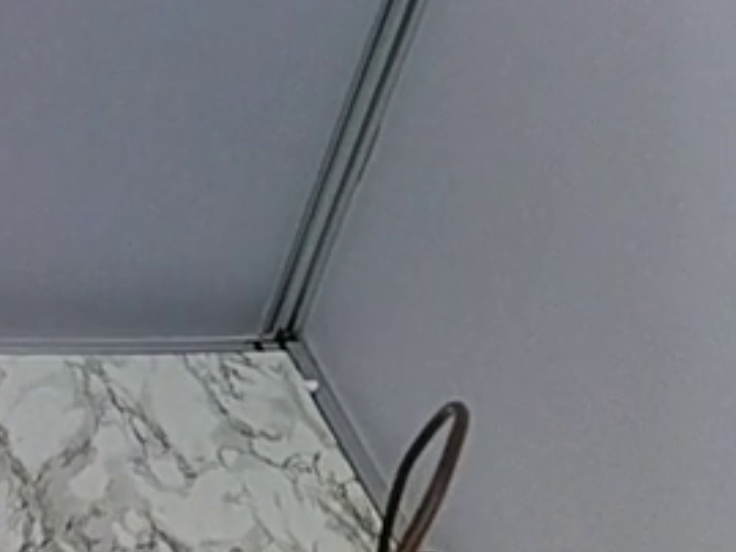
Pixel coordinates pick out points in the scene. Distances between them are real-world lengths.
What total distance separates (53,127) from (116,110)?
0.06m

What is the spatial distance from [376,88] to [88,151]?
0.29 metres

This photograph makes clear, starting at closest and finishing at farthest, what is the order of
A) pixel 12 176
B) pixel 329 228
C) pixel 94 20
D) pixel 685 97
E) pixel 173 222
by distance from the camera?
pixel 685 97 → pixel 94 20 → pixel 12 176 → pixel 173 222 → pixel 329 228

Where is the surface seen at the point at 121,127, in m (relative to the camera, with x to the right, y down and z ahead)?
(-0.227, -0.133, 0.840)

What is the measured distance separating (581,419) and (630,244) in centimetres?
13.8

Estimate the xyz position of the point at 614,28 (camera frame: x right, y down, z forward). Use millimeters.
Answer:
(182, -179, 661)

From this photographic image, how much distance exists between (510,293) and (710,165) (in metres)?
0.22

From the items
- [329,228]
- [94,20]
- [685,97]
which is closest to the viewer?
[685,97]

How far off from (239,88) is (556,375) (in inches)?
15.65

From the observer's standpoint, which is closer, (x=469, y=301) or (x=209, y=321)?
(x=469, y=301)

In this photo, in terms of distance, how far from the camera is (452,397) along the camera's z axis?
818mm

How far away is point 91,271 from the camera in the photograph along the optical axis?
0.93 meters

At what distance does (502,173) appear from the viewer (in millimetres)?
770

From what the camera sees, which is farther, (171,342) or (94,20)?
(171,342)

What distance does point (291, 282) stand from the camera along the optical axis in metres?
1.04

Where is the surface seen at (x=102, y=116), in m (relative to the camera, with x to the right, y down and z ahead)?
(-0.241, -0.141, 0.824)

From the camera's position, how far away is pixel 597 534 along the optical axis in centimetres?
67.0

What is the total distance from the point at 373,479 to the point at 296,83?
0.39 meters

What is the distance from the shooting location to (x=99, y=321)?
97.0 cm

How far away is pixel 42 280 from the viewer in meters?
0.91

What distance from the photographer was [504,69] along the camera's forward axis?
2.512 ft

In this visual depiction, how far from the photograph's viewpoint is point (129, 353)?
3.020 feet
